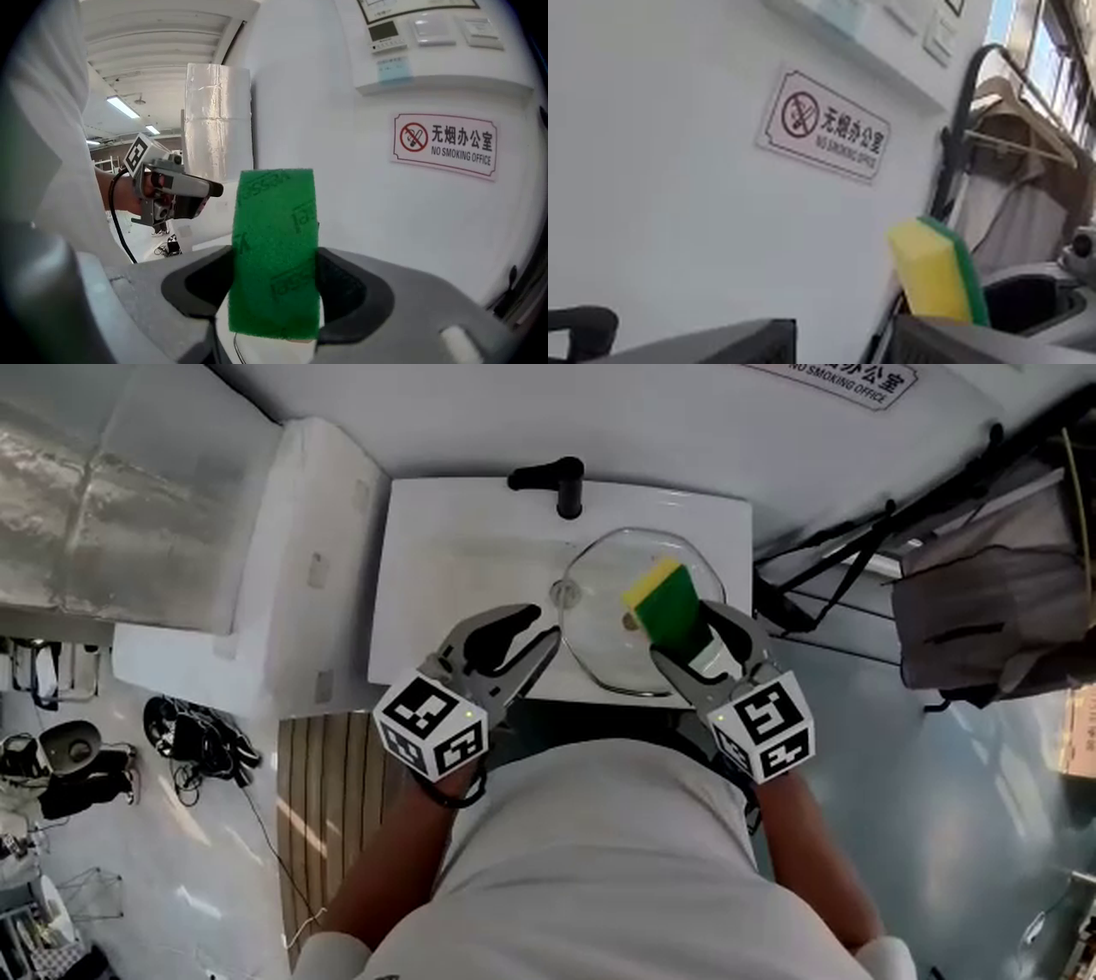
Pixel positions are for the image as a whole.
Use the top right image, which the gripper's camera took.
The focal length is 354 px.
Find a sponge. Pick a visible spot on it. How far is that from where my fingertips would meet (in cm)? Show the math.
Where the fingertips would meet: pixel (864, 304), depth ≈ 11.0 cm
Sponge: pixel (936, 268), depth ≈ 17.8 cm
Forward = object depth - fingertip depth = 17.8 - 11.0 = 6.8 cm
Right of the fingertips ≈ 4.2 cm
Down from the fingertips ≈ 1.3 cm
Total distance = √(forward² + right² + down²) = √(6.8² + 4.2² + 1.3²) = 8.1 cm
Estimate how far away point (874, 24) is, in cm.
51.9
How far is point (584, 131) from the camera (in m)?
0.327
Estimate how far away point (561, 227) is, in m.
0.320
